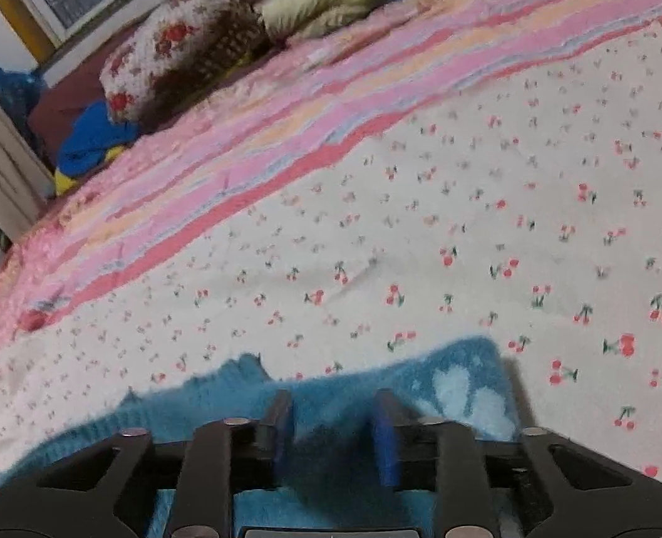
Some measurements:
**I'd like the distance from the camera to the spot at pixel (20, 90). Give it in cm. Round it.**
185 cm.

**Report the depth value at the sweater @ (465, 388). Give it in cm. Round it.**
20 cm.

**If I drew a straight line from the spot at pixel (111, 453) to the sweater @ (465, 388), how long would it be in cm? Round it.**
16 cm.

**is the camera less than 20 cm away from the spot at pixel (468, 114)
True or false?**
False.

